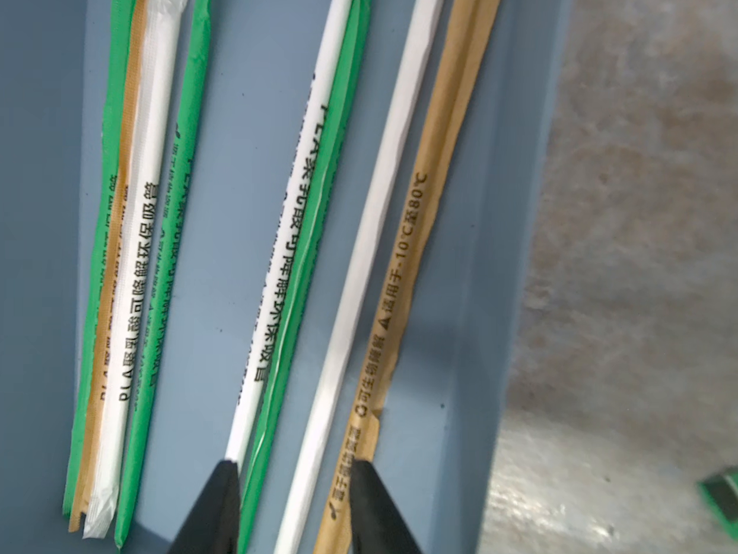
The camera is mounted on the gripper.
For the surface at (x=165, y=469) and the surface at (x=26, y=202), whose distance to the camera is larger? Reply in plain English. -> It's the surface at (x=165, y=469).
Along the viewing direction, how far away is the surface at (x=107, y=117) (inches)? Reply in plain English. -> Estimated at 5.7 in.
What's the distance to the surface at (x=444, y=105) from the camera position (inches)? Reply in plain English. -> It's about 4.7 in away.
